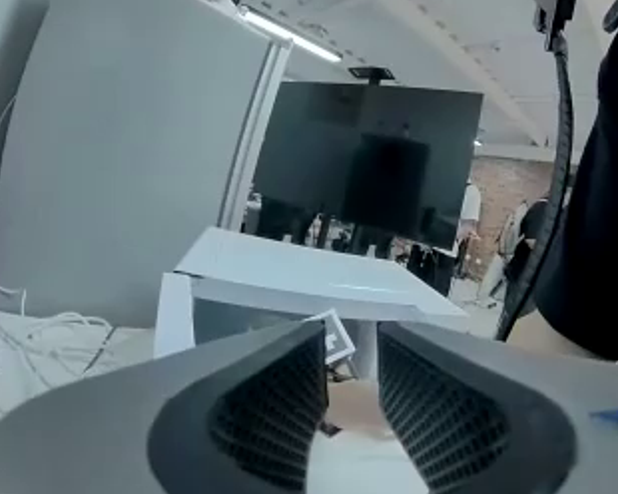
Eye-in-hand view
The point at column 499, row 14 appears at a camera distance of 1.66 meters.
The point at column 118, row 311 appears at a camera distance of 0.69 meters.
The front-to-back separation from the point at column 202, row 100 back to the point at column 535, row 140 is 2.79 meters.
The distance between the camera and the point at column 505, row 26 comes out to 1.78 meters.
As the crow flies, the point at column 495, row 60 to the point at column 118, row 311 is 3.60 meters.
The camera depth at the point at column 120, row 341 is 0.66 meters.
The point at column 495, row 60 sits 2.37 meters from the camera.
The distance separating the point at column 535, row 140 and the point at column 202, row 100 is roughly 4.68 meters.
